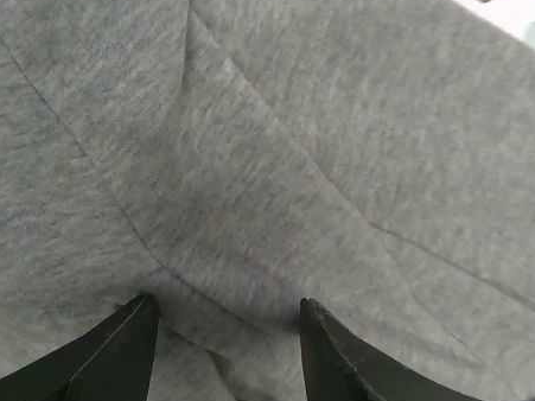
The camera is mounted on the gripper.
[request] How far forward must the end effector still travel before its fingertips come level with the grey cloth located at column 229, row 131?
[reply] The approach-axis offset between the TCP and the grey cloth located at column 229, row 131 is 38 millimeters.
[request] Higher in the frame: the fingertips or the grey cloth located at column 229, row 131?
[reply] In the frame, the grey cloth located at column 229, row 131 appears higher than the fingertips.
